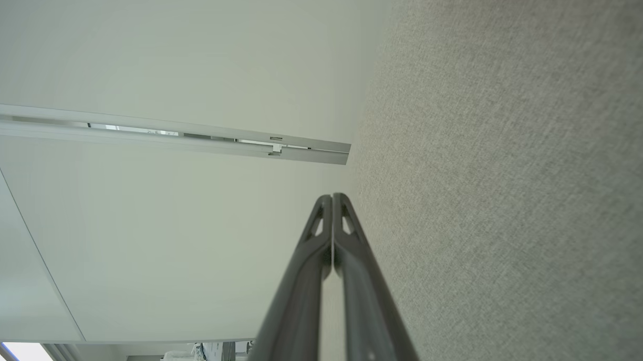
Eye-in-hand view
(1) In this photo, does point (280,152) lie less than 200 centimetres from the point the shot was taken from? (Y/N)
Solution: Y.
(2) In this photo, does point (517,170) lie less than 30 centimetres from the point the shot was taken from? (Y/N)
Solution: Y.
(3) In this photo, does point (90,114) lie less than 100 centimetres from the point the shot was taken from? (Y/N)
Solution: Y.
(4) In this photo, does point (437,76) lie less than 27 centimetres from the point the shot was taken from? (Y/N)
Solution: Y.
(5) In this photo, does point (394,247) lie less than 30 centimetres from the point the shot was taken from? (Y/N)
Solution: Y.
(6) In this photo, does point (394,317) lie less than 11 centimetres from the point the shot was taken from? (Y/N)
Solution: Y.
